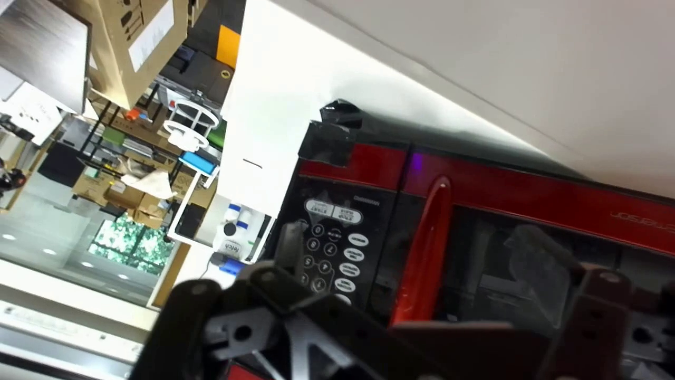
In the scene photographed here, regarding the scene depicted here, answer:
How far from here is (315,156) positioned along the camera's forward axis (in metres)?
0.354

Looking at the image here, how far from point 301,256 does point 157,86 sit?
259.0 cm

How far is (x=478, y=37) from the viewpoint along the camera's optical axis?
0.263 metres

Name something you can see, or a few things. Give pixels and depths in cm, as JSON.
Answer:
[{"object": "handle", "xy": [427, 243], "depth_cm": 28.4}]

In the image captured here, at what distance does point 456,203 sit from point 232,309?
0.251 m

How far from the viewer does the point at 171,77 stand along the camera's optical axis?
2.272 meters

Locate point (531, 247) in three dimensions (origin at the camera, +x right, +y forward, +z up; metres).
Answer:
(0.072, 0.146, -0.021)

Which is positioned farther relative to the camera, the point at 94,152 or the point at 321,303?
the point at 94,152

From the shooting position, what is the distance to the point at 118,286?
171.02 inches

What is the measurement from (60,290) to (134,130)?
2.002 metres

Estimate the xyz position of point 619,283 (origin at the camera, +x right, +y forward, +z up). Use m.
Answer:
(0.081, 0.113, -0.027)

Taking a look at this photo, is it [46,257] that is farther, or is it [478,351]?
[46,257]

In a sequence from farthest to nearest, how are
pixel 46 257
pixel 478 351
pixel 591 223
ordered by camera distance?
1. pixel 46 257
2. pixel 591 223
3. pixel 478 351

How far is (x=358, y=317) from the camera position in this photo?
0.296ft

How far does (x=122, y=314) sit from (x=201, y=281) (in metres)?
4.383

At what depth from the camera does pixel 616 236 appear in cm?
29.6

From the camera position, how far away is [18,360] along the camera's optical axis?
10.324 feet

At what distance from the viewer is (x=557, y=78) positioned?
0.891 ft
